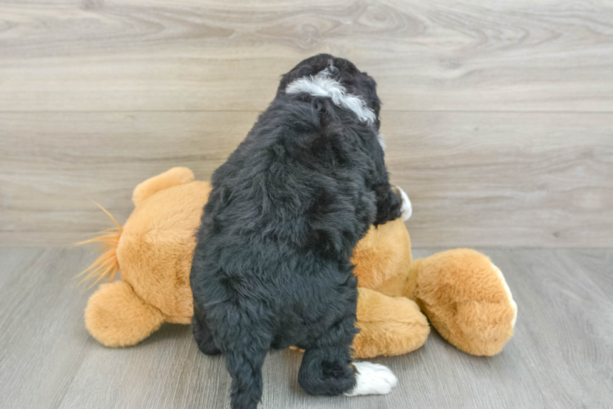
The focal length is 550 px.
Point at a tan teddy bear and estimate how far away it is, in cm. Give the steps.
Pixel: (377, 270)
Edges: (99, 258), (515, 305)
Size in pixels = sqrt((515 - 99)^2 + (305 - 258)^2) = 419 px
True size ≈ 45.0 cm
Depth = focal length * true size / size in pixels = 550 * 45.0 / 419 = 59.1 cm
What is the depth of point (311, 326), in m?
0.500
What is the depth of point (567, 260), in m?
0.792
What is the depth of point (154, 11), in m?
0.678
